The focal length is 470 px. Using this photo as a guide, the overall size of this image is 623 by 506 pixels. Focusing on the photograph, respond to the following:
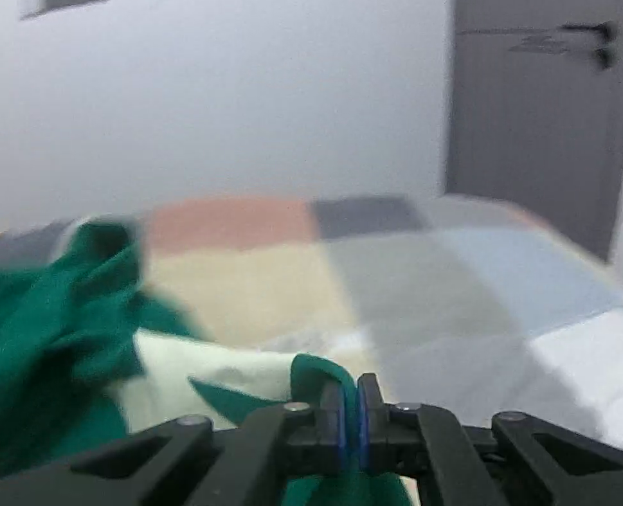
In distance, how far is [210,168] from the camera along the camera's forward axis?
65.50 inches

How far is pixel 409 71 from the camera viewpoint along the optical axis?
5.530 ft

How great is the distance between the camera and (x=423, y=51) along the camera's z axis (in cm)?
166.8

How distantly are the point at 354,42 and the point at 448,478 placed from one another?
1737mm

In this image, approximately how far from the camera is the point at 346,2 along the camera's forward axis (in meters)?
1.55

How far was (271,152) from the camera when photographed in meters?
1.69

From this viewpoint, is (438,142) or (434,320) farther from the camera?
(438,142)

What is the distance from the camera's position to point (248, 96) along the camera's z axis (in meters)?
1.60

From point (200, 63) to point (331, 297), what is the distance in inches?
50.34

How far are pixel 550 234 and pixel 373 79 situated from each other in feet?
3.87

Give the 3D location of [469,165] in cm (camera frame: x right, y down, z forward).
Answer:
(57.1, -32.3, 166.1)

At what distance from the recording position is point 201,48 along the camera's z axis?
150.2 cm

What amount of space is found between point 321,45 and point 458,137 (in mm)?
611

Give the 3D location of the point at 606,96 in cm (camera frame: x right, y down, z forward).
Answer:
(71.6, -39.5, 97.3)

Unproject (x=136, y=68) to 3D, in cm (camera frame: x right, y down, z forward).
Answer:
(-60.0, -62.8, 147.4)

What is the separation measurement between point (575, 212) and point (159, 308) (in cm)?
113.0

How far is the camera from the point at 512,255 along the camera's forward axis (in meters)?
0.61

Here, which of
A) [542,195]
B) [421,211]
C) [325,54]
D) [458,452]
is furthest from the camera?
[325,54]

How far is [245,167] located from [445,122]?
0.79 meters

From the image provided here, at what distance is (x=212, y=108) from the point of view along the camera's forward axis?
5.213 feet

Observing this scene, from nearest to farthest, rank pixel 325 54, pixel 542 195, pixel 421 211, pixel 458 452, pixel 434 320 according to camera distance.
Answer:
pixel 458 452 → pixel 434 320 → pixel 421 211 → pixel 542 195 → pixel 325 54

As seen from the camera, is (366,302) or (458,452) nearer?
(458,452)

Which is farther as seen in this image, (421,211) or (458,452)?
(421,211)
